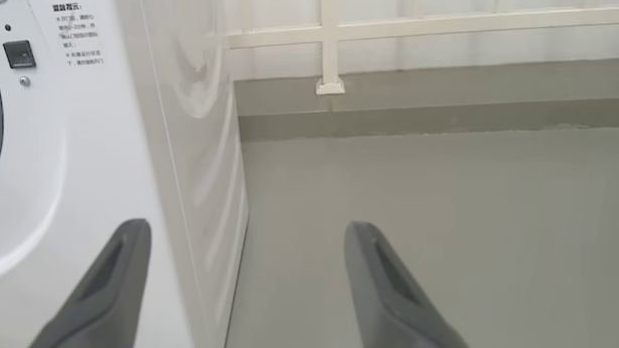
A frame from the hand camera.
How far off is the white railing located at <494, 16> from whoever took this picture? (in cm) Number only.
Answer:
129.6
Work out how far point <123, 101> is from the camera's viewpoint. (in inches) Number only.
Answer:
15.1
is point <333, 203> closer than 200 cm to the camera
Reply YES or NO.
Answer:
YES
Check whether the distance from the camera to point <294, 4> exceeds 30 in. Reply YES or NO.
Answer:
YES
